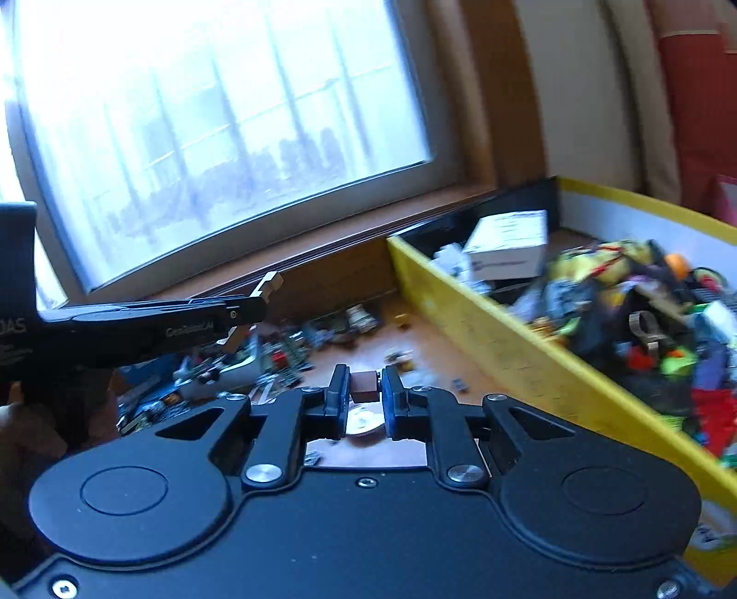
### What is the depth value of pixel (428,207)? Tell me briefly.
18.7 inches or so.

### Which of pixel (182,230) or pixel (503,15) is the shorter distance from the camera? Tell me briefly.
Pixel (503,15) is the nearer one.

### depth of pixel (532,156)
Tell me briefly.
Somewhere near 18.1 inches.

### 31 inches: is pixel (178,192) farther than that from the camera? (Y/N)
N.

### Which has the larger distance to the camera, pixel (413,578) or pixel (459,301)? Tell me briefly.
Pixel (459,301) is the more distant one.

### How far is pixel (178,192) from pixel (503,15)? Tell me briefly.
Roughly 22.3 inches.

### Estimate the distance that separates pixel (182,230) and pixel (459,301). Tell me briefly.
Straight line: 17.2 inches.

